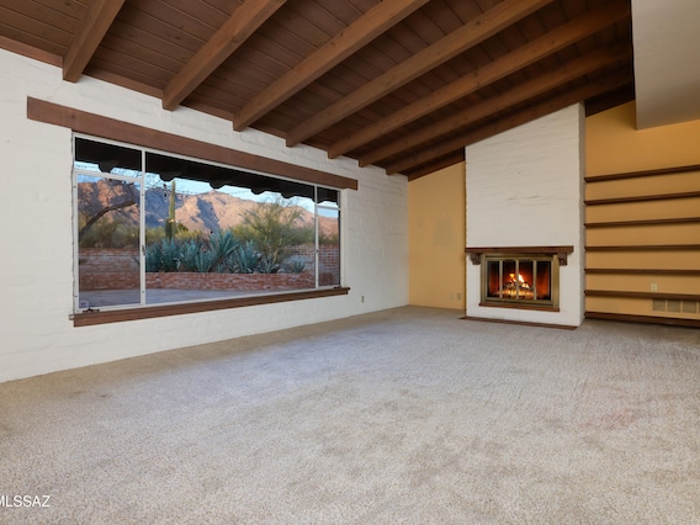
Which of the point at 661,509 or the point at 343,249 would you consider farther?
the point at 343,249

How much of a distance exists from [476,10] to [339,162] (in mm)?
3032

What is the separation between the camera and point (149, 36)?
312cm

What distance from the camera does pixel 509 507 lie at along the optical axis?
1.53 meters

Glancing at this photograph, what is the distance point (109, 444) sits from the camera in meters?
2.00

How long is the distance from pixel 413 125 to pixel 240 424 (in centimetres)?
480

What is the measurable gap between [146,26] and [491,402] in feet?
12.6

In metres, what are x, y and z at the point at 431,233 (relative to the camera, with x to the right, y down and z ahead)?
(1.57, -0.56, 7.42)

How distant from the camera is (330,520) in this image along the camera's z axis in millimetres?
1442

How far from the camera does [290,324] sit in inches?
209

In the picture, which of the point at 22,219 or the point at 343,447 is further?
the point at 22,219

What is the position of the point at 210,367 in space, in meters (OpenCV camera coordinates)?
(-1.25, 0.94, 3.38)

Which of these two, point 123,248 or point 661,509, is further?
point 123,248

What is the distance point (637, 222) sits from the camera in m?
5.47

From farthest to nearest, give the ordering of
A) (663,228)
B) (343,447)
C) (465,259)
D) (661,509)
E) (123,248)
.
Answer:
(465,259) → (663,228) → (123,248) → (343,447) → (661,509)

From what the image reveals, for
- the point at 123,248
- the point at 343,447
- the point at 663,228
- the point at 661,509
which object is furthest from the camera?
the point at 663,228

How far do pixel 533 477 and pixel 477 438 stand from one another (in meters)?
0.39

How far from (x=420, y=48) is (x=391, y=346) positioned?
3.10m

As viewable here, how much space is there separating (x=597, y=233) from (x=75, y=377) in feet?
22.1

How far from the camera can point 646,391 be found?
2.83 m

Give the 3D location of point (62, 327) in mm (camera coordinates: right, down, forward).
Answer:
(-2494, 559, 3245)

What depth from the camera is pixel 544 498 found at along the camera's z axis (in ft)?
5.21

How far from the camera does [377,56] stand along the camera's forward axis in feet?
12.8
